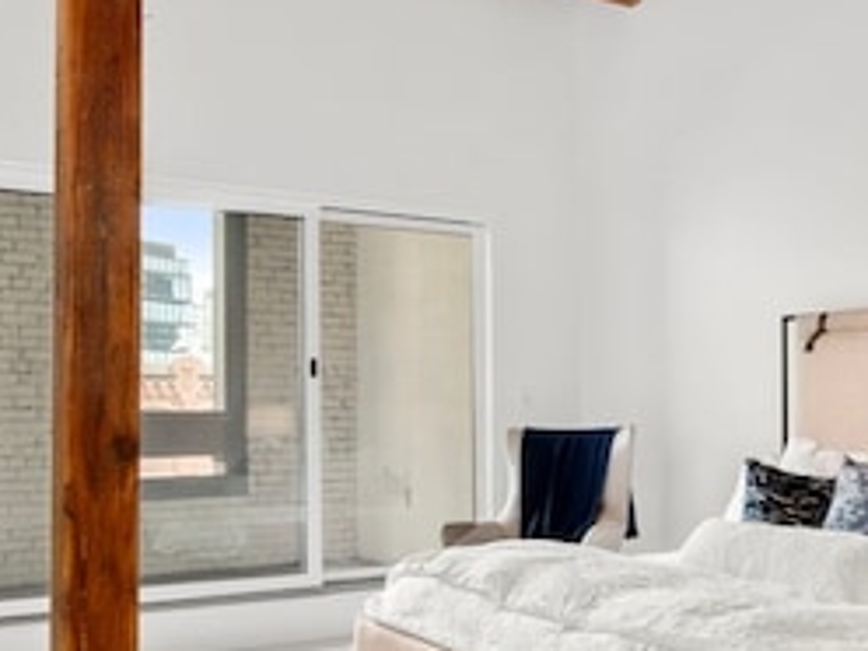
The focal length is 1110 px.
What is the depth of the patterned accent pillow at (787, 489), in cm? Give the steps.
Opposite edges: (741, 487), (830, 508)
True size ≈ 30.2 cm
Apparent size = √((830 − 741)² + (508 − 487)²) = 91 px
Depth = focal length × true size ÷ apparent size = 1110 × 30.2 ÷ 91 = 368.4 cm
